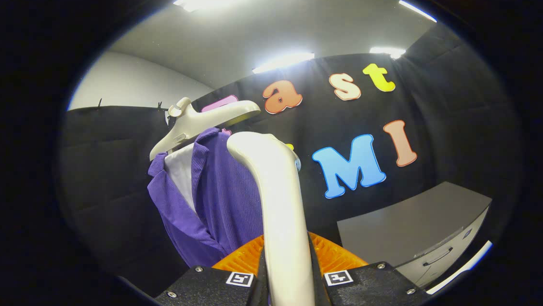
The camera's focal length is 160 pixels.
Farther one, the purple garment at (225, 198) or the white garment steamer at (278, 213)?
purple garment
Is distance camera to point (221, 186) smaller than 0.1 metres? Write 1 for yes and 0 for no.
0
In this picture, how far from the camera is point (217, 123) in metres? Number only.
0.334
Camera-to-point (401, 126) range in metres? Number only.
0.686
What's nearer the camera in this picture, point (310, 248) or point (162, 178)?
point (310, 248)
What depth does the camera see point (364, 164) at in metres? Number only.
0.734
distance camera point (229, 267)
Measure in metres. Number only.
0.071
